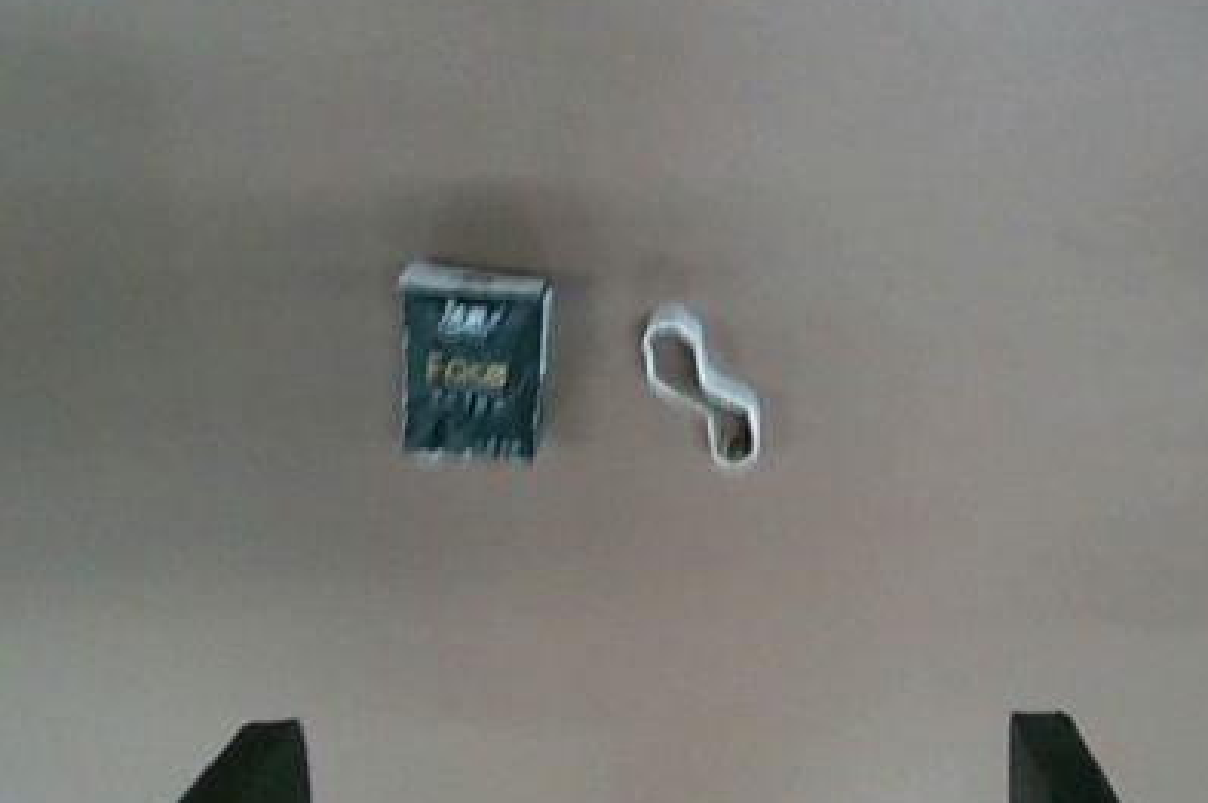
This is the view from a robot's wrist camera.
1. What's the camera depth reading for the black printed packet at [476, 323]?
43.4 centimetres.
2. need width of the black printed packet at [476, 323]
5.3 centimetres.
